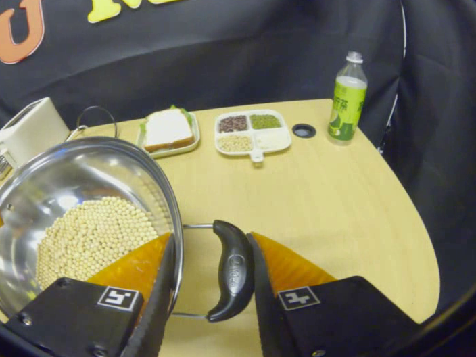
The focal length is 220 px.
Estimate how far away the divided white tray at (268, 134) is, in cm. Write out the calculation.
True size ≈ 16.2 cm
Edge pixels: (214, 138), (290, 134)
Apparent size = sqrt((290 - 214)^2 + (138 - 134)^2) = 76 px
Depth = focal length * true size / apparent size = 220 * 16.2 / 76 = 46.9 cm
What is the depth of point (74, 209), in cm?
21.6
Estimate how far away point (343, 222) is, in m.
0.267
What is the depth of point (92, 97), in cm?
66.1
